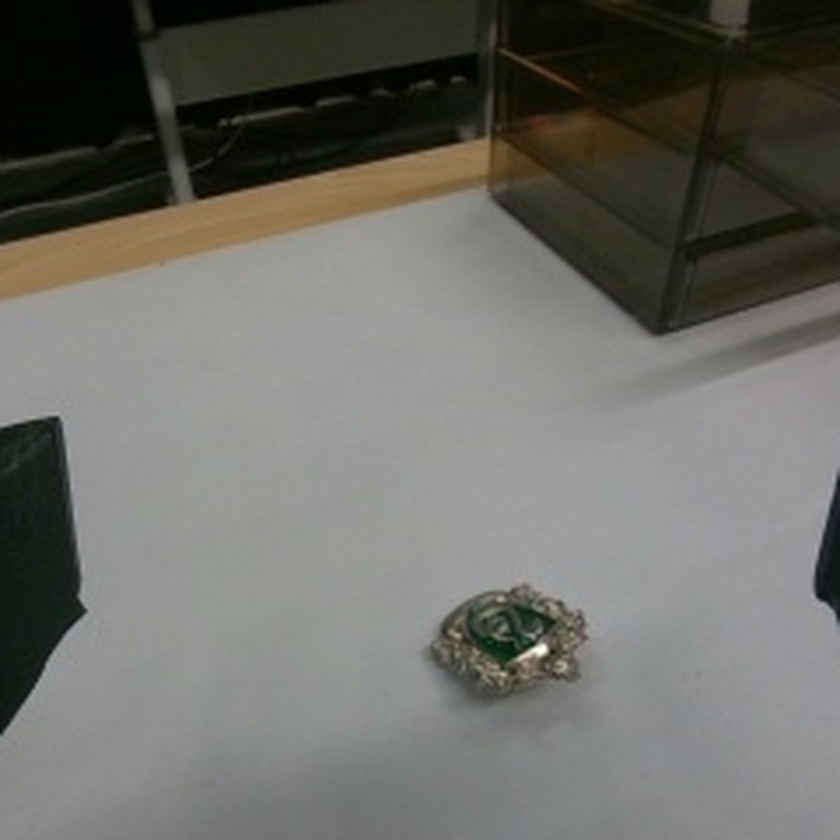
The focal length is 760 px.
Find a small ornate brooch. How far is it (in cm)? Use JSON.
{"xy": [512, 638], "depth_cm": 18.8}
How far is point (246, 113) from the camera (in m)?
2.057
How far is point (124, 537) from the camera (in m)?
0.232
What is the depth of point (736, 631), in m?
0.197
